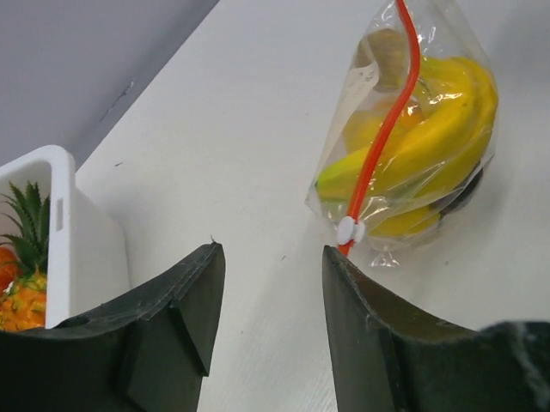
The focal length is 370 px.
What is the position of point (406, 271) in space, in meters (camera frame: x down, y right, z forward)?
(0.066, 0.132, 0.372)

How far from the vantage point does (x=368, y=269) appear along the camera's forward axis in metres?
0.385

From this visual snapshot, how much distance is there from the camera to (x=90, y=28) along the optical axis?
602 mm

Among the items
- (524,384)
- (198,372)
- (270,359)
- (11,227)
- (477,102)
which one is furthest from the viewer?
(11,227)

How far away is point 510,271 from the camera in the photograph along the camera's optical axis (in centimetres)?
34.3

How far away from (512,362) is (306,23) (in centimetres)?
66.7

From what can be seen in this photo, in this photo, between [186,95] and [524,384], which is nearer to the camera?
[524,384]

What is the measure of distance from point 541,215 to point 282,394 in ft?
1.009

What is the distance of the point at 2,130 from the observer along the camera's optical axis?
1.806 ft

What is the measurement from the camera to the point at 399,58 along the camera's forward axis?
0.862ft

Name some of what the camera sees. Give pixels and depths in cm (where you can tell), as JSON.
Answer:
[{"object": "white slider", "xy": [350, 230]}, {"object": "zipper", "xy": [380, 137]}, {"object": "bag", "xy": [429, 137], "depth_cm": 23.8}]

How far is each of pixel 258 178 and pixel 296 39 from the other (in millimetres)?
266

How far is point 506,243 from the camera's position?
35.7 cm

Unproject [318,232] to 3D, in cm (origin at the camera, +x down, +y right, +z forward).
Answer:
(3.0, 4.9, 42.3)

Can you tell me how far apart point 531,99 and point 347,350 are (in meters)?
0.468

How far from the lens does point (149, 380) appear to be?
73 millimetres

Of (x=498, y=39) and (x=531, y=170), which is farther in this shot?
(x=498, y=39)

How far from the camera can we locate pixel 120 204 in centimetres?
53.8
